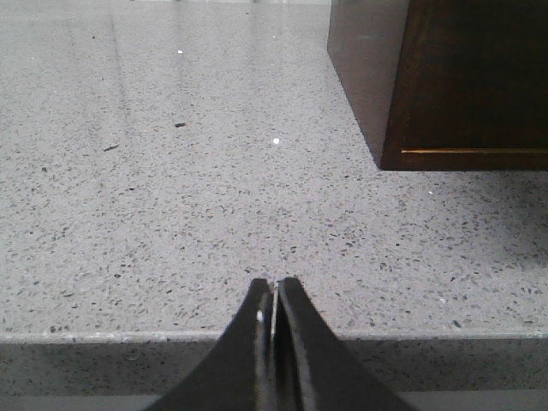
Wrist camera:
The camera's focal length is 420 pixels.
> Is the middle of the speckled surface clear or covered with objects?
It is clear.
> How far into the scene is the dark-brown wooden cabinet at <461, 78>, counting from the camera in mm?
roughly 227 mm
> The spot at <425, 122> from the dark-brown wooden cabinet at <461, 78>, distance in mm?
roughly 30 mm
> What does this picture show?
It shows a mostly empty, speckled grey surface with a dark brown box-like object at the upper right and a dark gripper tip at the bottom.
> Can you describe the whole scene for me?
A pale grey speckled surface, like stone or terrazzo, fills most of the view and ends in a straight front edge. A dark brown, box-like object with a gold-coloured trim line along its lower front stands at the upper right. The dark, pointed tip of what looks like the gripper reaches in from the bottom centre.
